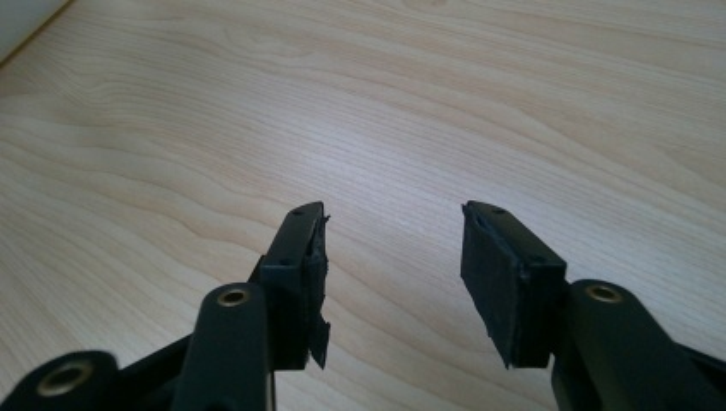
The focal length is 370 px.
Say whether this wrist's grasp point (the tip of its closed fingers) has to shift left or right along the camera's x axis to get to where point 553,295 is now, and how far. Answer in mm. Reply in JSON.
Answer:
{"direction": "right", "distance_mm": 28}

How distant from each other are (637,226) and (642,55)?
94 millimetres

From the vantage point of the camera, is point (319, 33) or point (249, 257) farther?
point (319, 33)

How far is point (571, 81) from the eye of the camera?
0.184m

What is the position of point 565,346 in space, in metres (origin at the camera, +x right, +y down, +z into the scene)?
(0.038, 0.027, 0.069)

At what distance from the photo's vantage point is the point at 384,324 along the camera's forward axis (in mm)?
150

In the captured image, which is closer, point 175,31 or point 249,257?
point 249,257

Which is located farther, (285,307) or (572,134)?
(572,134)

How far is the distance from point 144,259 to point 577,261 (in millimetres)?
198

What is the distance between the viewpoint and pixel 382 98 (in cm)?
20.2

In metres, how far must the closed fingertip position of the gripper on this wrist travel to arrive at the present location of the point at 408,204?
0.061

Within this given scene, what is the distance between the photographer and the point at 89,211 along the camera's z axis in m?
0.207

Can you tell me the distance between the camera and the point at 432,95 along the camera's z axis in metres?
0.197

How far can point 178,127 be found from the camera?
0.732 feet

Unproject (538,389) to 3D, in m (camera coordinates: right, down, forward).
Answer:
(0.062, 0.065, 0.130)

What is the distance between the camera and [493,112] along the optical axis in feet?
0.607

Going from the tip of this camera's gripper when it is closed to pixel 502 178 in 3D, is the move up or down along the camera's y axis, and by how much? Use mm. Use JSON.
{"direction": "up", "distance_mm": 18}

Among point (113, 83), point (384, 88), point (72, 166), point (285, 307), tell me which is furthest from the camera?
point (113, 83)

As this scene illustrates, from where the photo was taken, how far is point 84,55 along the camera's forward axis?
0.279 metres

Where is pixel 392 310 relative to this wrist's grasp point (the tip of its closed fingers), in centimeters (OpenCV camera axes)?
(0.4, 3.6, 3.9)

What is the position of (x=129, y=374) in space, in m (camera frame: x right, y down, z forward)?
(-0.038, 0.028, 0.060)

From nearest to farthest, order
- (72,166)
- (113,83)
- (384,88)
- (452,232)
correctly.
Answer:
(452,232), (384,88), (72,166), (113,83)

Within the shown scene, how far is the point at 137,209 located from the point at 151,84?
97 millimetres

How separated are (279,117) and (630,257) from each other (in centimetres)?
18.0

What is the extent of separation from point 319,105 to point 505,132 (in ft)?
0.329

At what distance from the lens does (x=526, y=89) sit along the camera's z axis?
18.7 centimetres

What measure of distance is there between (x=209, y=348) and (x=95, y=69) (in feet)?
0.978
